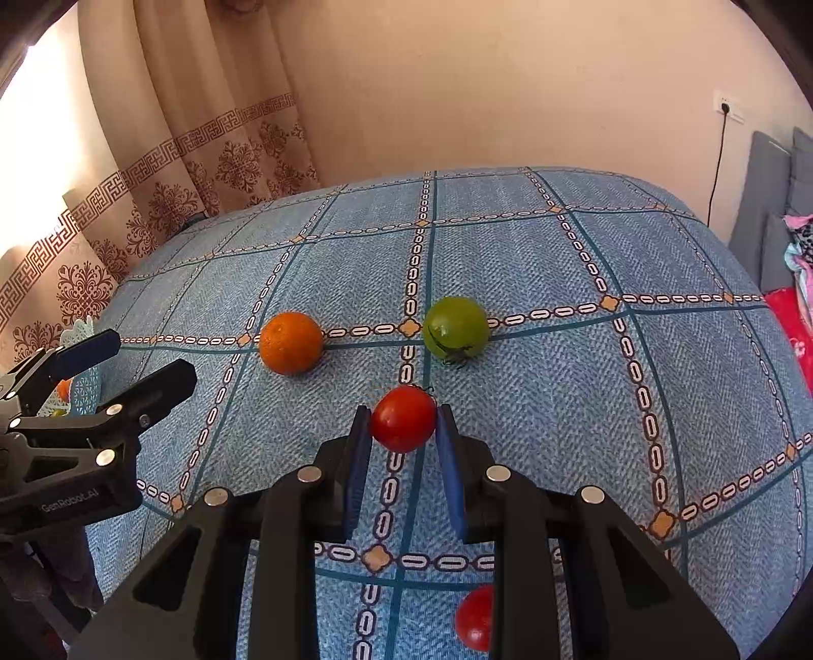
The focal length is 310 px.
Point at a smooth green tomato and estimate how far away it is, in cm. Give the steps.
Position in the image: (456, 328)
Edges: (444, 297), (465, 360)
Apparent size = √((465 - 444)² + (360 - 297)²) = 66 px
Actual size ≈ 3.4 cm
Depth = focal length × actual size / apparent size = 310 × 3.4 / 66 = 16.0 cm
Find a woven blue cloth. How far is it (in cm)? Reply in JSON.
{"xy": [559, 387], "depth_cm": 14.0}
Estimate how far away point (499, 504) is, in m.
0.067
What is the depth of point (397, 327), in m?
0.191
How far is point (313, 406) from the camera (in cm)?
16.6
